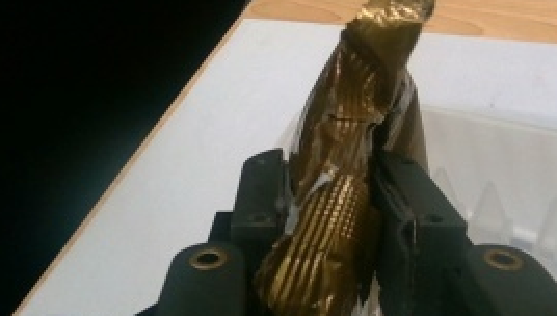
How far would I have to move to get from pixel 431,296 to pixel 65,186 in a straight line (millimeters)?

497

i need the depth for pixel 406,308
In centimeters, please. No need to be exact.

8

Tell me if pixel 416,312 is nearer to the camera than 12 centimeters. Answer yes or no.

Yes

